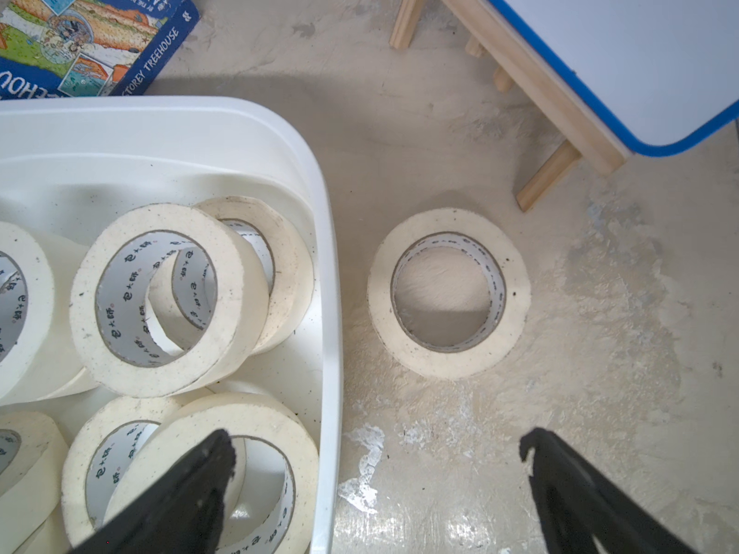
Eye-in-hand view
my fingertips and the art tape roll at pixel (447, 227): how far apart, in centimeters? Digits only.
16.4
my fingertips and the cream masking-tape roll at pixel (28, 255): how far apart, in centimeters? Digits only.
27.0
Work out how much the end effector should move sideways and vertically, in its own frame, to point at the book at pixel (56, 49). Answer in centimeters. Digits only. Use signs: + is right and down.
[-30.8, -13.5]
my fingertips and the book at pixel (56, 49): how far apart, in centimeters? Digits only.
43.8
